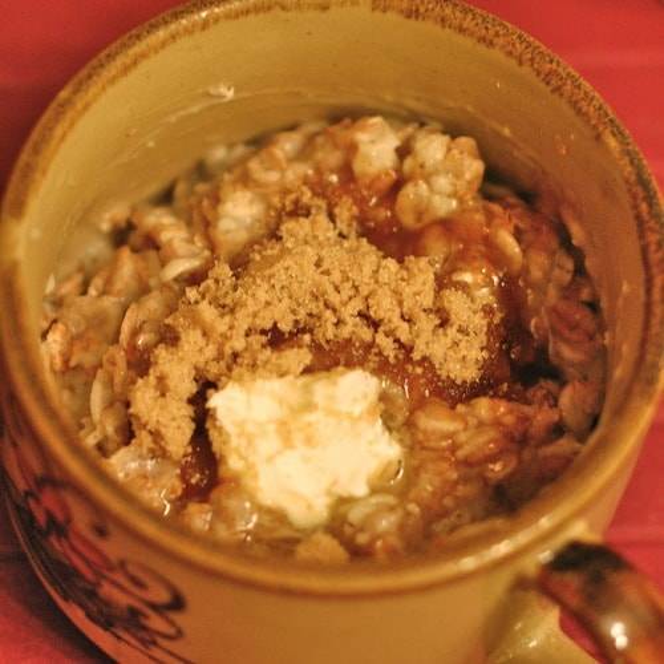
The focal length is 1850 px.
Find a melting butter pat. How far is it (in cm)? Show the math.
Pixel: (306, 440)
Edges: (226, 433), (401, 449)
Apparent span = √((401 - 226)² + (449 - 433)²) = 176 px
Real span ≈ 2.6 cm
Depth = focal length · real span / apparent span = 1850 · 2.6 / 176 = 27.3 cm
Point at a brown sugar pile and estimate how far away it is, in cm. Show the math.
Pixel: (306, 322)
Edges: (133, 388), (486, 300)
Apparent span = √((486 - 133)² + (388 - 300)²) = 364 px
Real span ≈ 5.6 cm
Depth = focal length · real span / apparent span = 1850 · 5.6 / 364 = 28.5 cm
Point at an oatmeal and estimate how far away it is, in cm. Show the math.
Pixel: (333, 344)
Edges: (47, 352), (600, 336)
Apparent span = √((600 - 47)² + (352 - 336)²) = 553 px
Real span ≈ 8.5 cm
Depth = focal length · real span / apparent span = 1850 · 8.5 / 553 = 28.4 cm
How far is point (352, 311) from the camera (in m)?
0.285
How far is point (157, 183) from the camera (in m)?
0.310
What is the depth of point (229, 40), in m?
0.291
